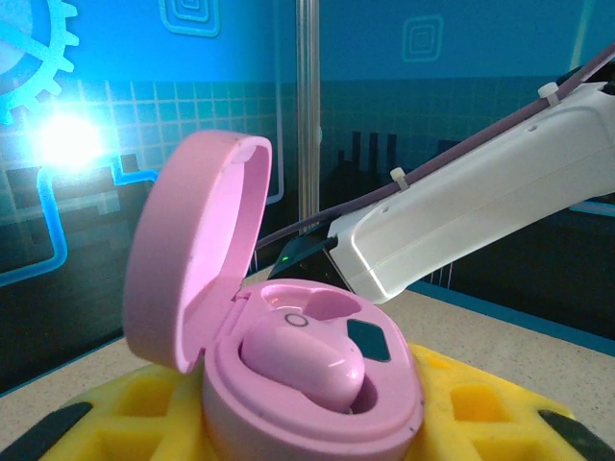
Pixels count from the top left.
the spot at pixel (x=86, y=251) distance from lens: 575 mm.
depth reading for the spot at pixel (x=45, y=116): 499 mm.
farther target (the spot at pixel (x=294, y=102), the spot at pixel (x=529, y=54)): The spot at pixel (x=294, y=102).
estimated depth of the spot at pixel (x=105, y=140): 563 mm.
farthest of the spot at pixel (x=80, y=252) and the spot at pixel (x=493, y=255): The spot at pixel (x=493, y=255).
